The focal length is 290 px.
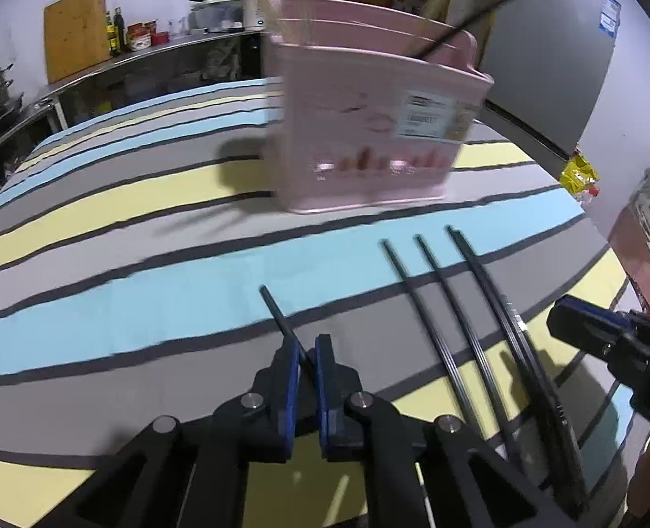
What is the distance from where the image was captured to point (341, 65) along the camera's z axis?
0.12 metres

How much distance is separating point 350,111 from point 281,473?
181mm

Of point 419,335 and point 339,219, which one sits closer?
point 419,335

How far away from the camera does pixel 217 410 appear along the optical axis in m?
0.07

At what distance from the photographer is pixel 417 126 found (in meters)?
0.16

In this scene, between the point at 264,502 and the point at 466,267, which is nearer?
the point at 264,502

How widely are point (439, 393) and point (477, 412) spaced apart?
1.02 inches

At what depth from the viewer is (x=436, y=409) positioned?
11.7 centimetres

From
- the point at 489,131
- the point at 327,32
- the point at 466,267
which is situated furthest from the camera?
the point at 489,131

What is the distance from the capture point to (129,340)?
0.12m

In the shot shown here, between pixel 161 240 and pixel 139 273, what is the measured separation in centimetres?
2.7

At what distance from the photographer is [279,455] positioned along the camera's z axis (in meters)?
0.07

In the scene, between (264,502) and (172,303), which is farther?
(172,303)

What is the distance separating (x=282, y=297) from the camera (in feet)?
0.47

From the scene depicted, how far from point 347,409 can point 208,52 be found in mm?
1644

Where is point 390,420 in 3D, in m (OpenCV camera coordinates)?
(0.019, 0.044, 0.070)

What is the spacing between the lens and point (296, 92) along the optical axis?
12.8cm

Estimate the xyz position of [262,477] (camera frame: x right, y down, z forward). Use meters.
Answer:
(-0.024, 0.088, 0.091)

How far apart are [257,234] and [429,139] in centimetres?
13.1

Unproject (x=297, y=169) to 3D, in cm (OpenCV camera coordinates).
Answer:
(-1.6, -5.8, 16.8)

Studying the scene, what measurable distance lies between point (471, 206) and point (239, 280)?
193 millimetres

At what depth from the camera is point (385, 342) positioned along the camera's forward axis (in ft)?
0.45

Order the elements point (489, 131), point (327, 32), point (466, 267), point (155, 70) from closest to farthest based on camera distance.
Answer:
1. point (327, 32)
2. point (466, 267)
3. point (489, 131)
4. point (155, 70)
